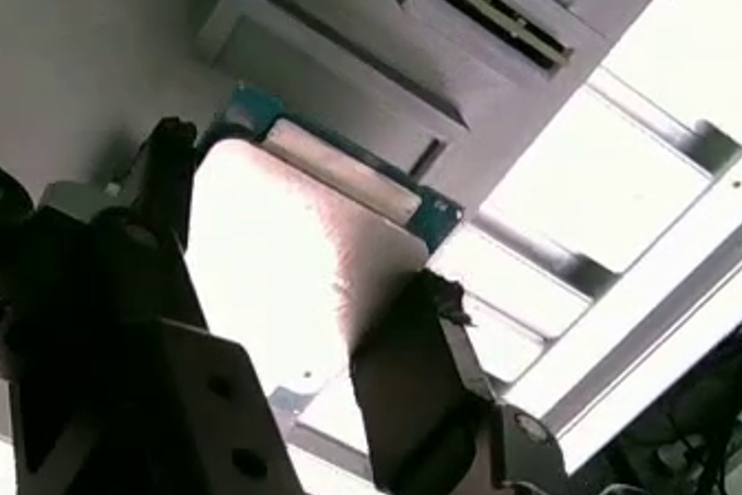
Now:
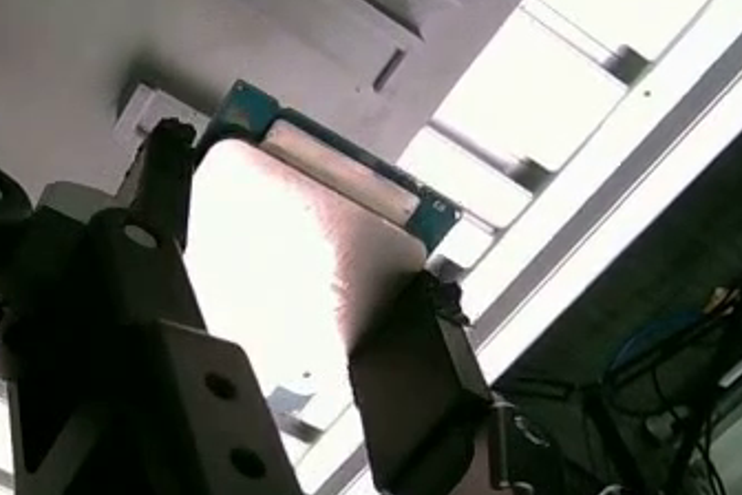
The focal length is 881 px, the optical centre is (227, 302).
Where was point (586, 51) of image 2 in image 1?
[660, 130]
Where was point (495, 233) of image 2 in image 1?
[544, 342]
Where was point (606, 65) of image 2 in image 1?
[684, 146]
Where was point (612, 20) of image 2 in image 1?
[697, 96]
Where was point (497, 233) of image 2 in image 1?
[547, 343]
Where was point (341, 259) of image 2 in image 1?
moved
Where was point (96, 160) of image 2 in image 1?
hidden
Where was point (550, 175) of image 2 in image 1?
[613, 278]
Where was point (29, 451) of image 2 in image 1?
on the gripper
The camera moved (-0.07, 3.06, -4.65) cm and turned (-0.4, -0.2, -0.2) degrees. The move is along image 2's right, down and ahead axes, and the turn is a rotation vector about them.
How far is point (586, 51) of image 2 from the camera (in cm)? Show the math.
In image 1: (660, 130)
Lens distortion: small
With the camera's turn undone = (660, 130) rotated by (0.4, 0.2, 0.2) degrees = (665, 125)
Parallax in x = 665 − 586 = 79 px
Pixels from centre = 665 − 227 = 438 px
Depth = (focal length × move right − pixels from centre × move ahead) / parallax = (881 × (-0.07) − 438 × (-4.65)) / 79 = (-61.67 − (-2036.7)) / 79 = 1975.03 / 79 = 25.0 cm
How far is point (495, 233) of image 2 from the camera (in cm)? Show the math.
In image 1: (544, 342)
Lens distortion: small
With the camera's turn undone = (544, 342) rotated by (0.4, 0.2, 0.2) degrees = (547, 337)
Parallax in y = 337 − 233 = 104 px
Pixels from centre = 337 − 302 = 35 px
Depth = (focal length × move down − pixels from centre × move ahead) / parallax = (881 × 3.06 − 35 × (-4.65)) / 104 = (2695.86 − (-162.75)) / 104 = 2858.61 / 104 = 27.5 cm
